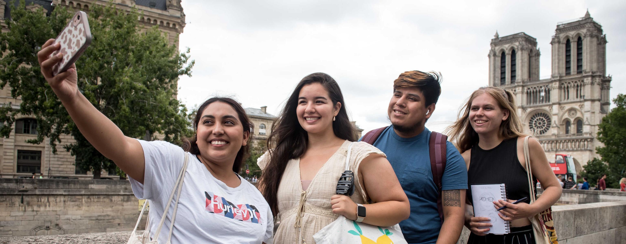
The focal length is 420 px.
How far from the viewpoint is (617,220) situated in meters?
6.56

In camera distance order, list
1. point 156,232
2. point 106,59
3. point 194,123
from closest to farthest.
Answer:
point 156,232, point 194,123, point 106,59

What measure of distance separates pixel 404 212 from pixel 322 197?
44 centimetres

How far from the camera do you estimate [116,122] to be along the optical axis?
22328 millimetres

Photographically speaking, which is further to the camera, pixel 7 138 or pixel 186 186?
pixel 7 138

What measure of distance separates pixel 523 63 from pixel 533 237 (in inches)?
3339

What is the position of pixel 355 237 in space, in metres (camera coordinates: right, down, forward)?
(0.21, 0.56, 2.04)

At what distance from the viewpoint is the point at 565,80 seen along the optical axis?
2881 inches

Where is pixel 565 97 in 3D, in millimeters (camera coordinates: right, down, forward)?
(44013, -4247, 72875)

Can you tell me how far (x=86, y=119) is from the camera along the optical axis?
63.3 inches

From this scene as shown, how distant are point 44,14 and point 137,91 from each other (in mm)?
17259

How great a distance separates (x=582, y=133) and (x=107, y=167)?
70747mm

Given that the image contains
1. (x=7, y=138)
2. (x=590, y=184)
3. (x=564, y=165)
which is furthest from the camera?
(x=590, y=184)

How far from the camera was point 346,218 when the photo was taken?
6.87 ft

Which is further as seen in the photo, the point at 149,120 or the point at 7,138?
the point at 7,138

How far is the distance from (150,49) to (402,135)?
22.3 meters

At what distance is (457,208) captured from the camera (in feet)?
8.36

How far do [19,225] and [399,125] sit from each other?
1836 centimetres

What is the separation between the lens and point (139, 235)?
6.67 feet

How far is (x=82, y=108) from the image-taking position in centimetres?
160

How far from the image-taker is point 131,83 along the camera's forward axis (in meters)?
20.5

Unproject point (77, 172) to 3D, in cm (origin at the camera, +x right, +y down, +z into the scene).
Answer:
(-1755, 375, 3109)

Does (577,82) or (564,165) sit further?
(577,82)
